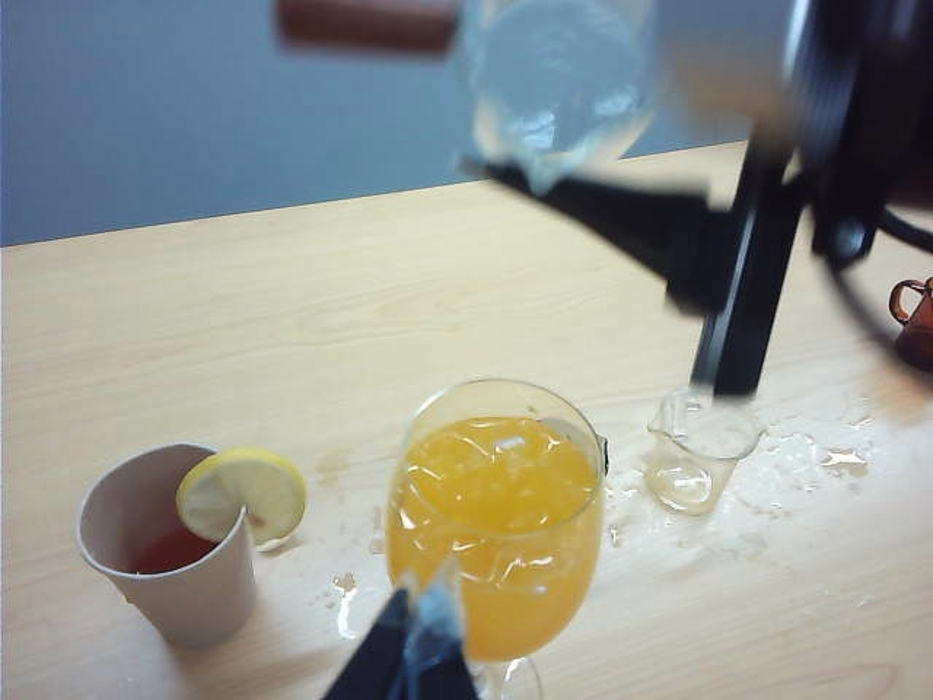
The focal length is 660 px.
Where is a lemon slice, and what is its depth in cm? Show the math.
Pixel: (238, 477)
Endpoints: (179, 487), (305, 503)
Size in pixels = √((305 − 179)² + (503 − 487)²) = 127 px
True size ≈ 5.7 cm
Depth = focal length × true size ÷ size in pixels = 660 × 5.7 ÷ 127 = 29.6 cm
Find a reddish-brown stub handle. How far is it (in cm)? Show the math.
Pixel: (384, 25)
Endpoints: (279, 26), (455, 26)
Size in pixels = 455 − 279 = 176 px
True size ≈ 4.6 cm
Depth = focal length × true size ÷ size in pixels = 660 × 4.6 ÷ 176 = 17.2 cm
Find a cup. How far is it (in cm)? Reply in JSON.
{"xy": [198, 601], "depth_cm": 31.3}
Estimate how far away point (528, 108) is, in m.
0.172
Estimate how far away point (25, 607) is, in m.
0.364
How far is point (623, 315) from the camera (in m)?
0.582
